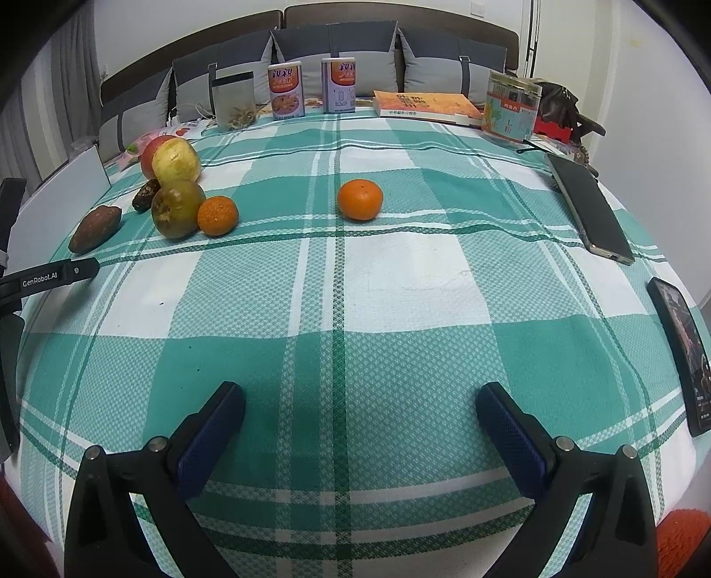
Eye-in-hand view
**Question:** Distance between the surface at x=256, y=207 and the surface at x=539, y=274 please
Give it in millimeters.
**Answer:** 220

**Question:** Using depth, how far is the surface at x=475, y=267 from the surface at x=256, y=182, in millimeters?
**Answer:** 213

**Question:** Tell me how far into the scene the surface at x=394, y=212 sits, measured from the camera. Give it in millimeters.
**Answer:** 195

**Question:** whether the surface at x=256, y=207 is farther from the viewer than the surface at x=177, y=248
True or false?
**Answer:** True.

